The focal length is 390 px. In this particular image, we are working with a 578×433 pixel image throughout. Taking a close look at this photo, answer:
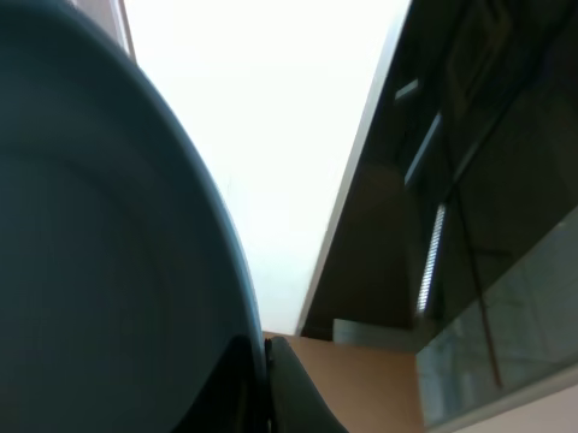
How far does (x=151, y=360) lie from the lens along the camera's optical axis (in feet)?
0.41

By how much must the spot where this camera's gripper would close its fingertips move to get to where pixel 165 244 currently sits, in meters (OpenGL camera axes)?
(-0.028, 0.026, -0.022)

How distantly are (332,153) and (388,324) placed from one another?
68.72 inches

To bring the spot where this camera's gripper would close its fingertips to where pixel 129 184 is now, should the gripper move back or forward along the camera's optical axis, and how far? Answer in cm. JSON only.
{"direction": "forward", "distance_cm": 1.9}

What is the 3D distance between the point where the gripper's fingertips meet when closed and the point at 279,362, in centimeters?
2.1

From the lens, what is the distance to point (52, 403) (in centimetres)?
12.9

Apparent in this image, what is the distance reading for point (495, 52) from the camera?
127.8 cm

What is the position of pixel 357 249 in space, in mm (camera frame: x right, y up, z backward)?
(333, -165, -1988)

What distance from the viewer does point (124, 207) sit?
0.12m

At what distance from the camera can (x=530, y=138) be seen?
1.41 metres

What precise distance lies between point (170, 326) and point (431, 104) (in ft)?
4.88

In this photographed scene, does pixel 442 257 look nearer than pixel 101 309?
No

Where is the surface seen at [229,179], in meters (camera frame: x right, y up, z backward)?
(-0.119, 0.072, -0.767)

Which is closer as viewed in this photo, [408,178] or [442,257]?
[408,178]

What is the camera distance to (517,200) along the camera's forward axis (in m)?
1.57

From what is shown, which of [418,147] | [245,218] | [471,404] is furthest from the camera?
[471,404]

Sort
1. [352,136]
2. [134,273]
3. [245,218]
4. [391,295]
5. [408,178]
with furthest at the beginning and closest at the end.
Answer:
[391,295]
[408,178]
[245,218]
[352,136]
[134,273]

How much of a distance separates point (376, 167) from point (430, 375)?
105.4 centimetres

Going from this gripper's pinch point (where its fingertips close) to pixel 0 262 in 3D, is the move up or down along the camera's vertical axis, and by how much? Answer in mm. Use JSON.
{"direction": "up", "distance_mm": 18}

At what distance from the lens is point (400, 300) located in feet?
6.93

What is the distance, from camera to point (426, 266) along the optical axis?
1940mm

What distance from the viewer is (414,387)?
1.37 m

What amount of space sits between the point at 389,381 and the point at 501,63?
1103mm

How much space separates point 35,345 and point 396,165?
161.7 centimetres

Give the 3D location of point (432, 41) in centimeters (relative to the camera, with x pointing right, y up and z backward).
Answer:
(46.0, 56.5, -130.3)

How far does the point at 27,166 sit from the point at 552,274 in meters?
1.70

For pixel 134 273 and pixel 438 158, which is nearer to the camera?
pixel 134 273
